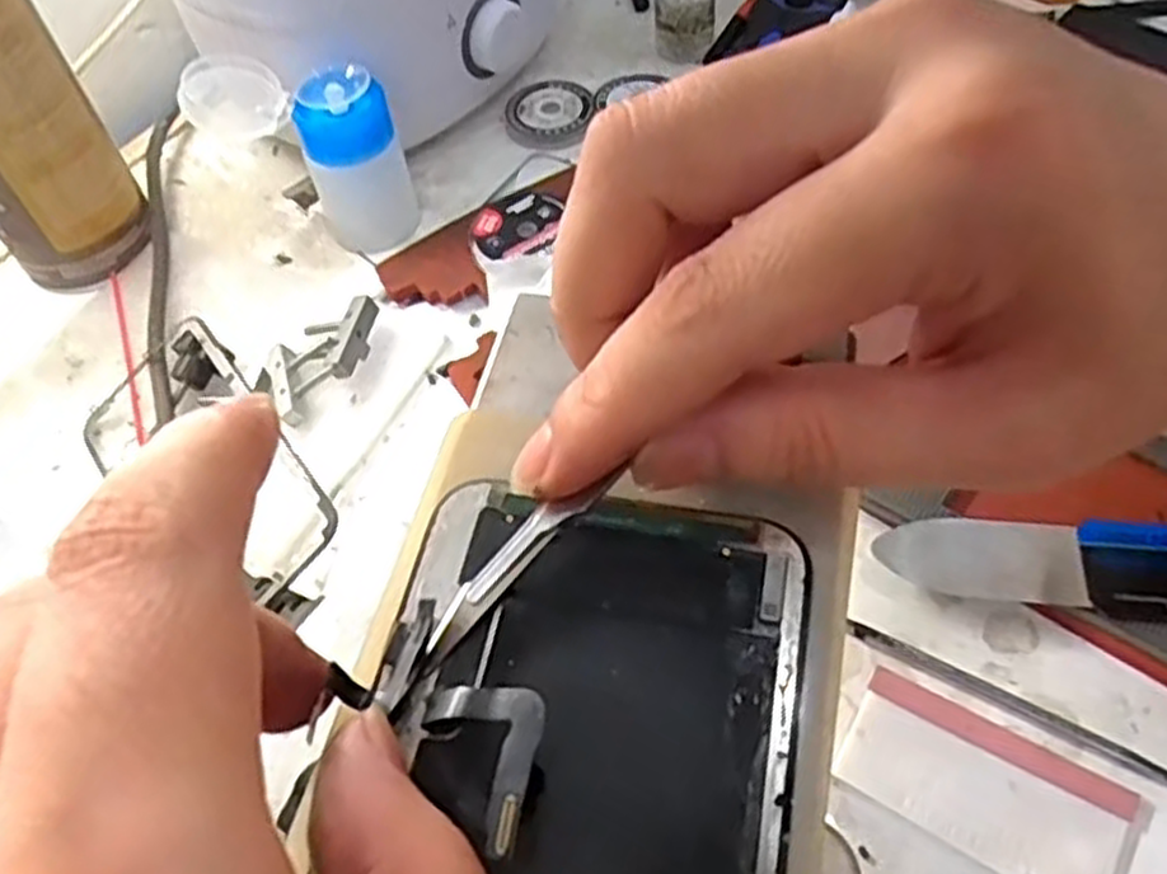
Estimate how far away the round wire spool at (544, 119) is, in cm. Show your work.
Edge pixels: (504, 113), (594, 113)
Physical size ≈ 4.7 cm
Apparent size = 594 − 504 = 90 px
Focal length ≈ 930 px
Distance = focal length × physical size / apparent size = 930 × 4.7 / 90 = 48.6 cm
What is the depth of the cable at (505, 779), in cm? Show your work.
Edge pixels: (490, 688), (490, 860)
Physical size ≈ 2.6 cm
Apparent size = 860 − 688 = 172 px
Distance = focal length × physical size / apparent size = 930 × 2.6 / 172 = 14.1 cm
